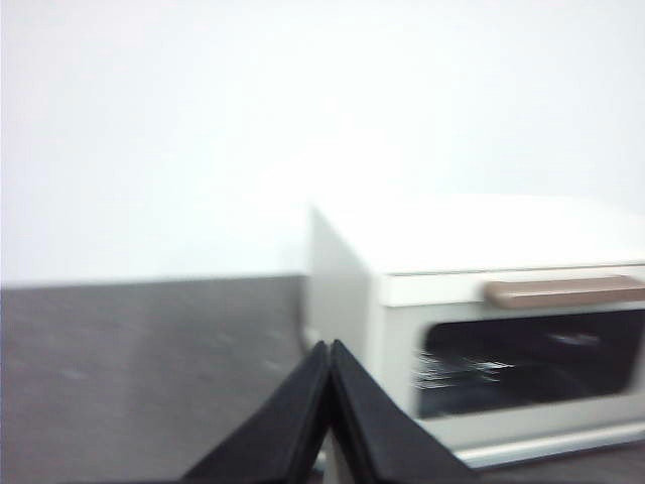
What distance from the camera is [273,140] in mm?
707

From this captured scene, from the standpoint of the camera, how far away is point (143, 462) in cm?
38.8

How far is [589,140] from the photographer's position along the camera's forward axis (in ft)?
2.747

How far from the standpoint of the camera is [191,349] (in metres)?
0.548

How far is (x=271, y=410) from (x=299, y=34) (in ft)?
2.177

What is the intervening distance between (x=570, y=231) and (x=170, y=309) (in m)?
0.504

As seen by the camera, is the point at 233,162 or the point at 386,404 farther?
the point at 233,162

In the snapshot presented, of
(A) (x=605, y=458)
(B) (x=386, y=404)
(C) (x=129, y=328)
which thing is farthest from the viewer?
(C) (x=129, y=328)

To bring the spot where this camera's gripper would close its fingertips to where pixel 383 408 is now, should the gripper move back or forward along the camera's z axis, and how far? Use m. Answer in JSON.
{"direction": "back", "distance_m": 0.040}

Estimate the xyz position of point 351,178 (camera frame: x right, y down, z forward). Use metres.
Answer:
(0.035, -0.105, 0.754)

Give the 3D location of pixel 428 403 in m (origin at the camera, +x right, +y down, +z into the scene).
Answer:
(0.081, 0.132, 0.375)

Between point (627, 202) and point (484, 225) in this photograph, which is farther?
point (627, 202)

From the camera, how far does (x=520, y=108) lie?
2.527 feet

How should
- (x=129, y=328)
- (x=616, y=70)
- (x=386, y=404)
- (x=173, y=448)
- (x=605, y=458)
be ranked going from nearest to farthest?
1. (x=386, y=404)
2. (x=173, y=448)
3. (x=605, y=458)
4. (x=129, y=328)
5. (x=616, y=70)

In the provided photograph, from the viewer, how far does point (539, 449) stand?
0.430 metres

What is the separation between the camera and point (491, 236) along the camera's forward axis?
15.23 inches

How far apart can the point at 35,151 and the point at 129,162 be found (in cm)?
12.0

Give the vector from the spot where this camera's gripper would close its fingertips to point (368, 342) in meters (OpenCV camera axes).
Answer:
(0.027, 0.043, 0.210)

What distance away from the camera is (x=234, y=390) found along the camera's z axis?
0.485 m

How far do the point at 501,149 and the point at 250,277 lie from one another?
1.575 feet

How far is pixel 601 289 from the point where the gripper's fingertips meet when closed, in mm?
290

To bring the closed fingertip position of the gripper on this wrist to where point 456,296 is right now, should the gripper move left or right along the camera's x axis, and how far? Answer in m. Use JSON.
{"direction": "right", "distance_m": 0.092}

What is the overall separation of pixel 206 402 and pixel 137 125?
1.343ft

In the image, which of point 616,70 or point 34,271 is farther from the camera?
point 616,70

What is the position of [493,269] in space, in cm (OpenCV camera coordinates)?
(12.0, 2.0, 33.8)

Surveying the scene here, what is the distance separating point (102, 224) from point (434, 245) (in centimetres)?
54.4

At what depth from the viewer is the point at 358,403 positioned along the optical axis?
8.5 centimetres
